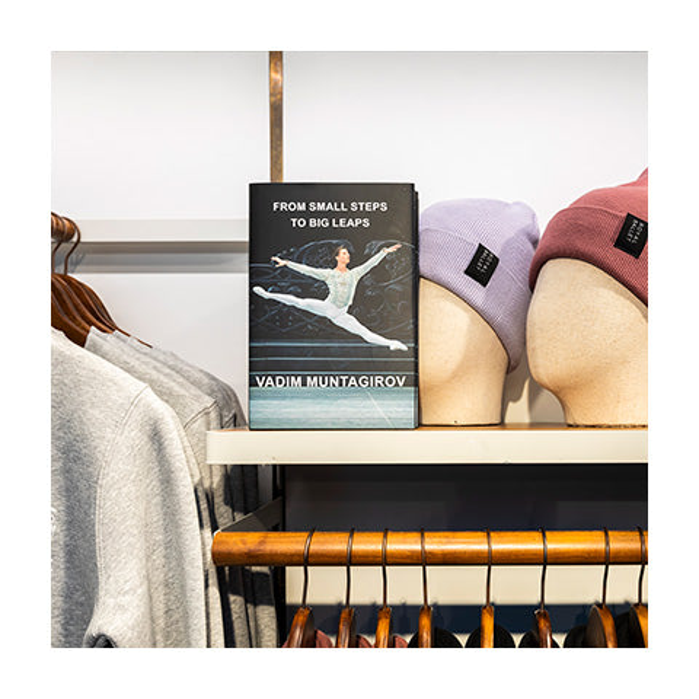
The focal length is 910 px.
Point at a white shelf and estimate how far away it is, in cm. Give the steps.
Pixel: (430, 446)
Opposite edges: (207, 446), (644, 441)
Apparent size = √((644 − 207)² + (446 − 441)²) = 437 px
Actual size ≈ 43.1 cm
Distance = focal length × actual size ÷ apparent size = 910 × 43.1 ÷ 437 = 89.8 cm
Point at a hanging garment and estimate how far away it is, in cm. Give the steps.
Pixel: (118, 510)
Opposite edges: (89, 353), (141, 647)
Apparent size = √((141 − 89)² + (647 − 353)²) = 299 px
Actual size ≈ 29.4 cm
Distance = focal length × actual size ÷ apparent size = 910 × 29.4 ÷ 299 = 89.5 cm
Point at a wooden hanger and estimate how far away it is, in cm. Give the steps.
Pixel: (347, 609)
Opposite edges: (345, 647), (351, 529)
Apparent size = √((351 − 345)² + (647 − 529)²) = 118 px
Actual size ≈ 11.6 cm
Distance = focal length × actual size ÷ apparent size = 910 × 11.6 ÷ 118 = 89.5 cm
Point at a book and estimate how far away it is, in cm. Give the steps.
Pixel: (332, 307)
Opposite edges: (332, 185), (332, 427)
Apparent size = 427 − 185 = 242 px
Actual size ≈ 24.2 cm
Distance = focal length × actual size ÷ apparent size = 910 × 24.2 ÷ 242 = 91.0 cm
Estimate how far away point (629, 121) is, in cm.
124.2
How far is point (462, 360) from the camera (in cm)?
99.1
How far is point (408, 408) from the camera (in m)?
0.92
